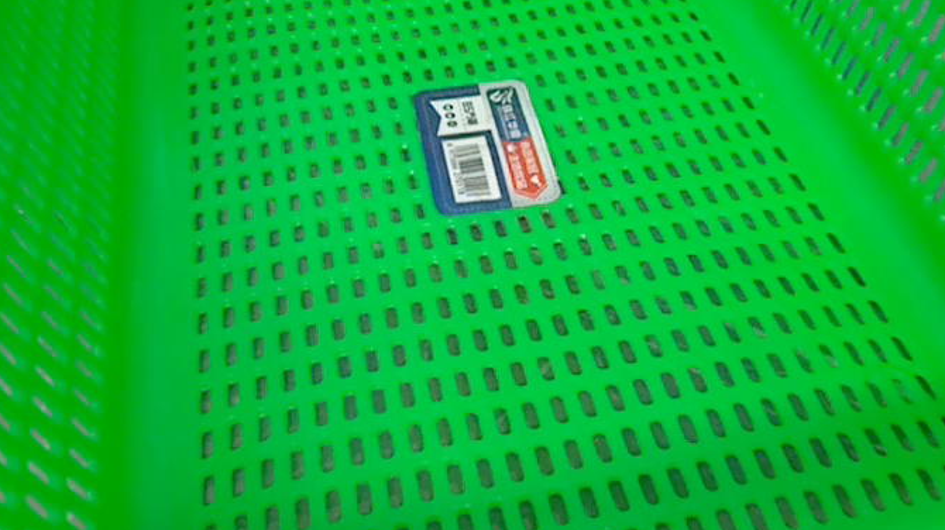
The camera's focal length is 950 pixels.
Query: Should the green basket at (145, 516) go down or up in the frame in order to reach the sticker at (474, 123)?
Result: up
Query: Is the sticker at (474, 123) narrow enough to fit between the fingers when they open to 17 mm? (Y/N)
Result: N.
Query: The green basket at (145, 516) is the destination. Which way should the sticker at (474, 123) be pushed: left or right?
Result: left
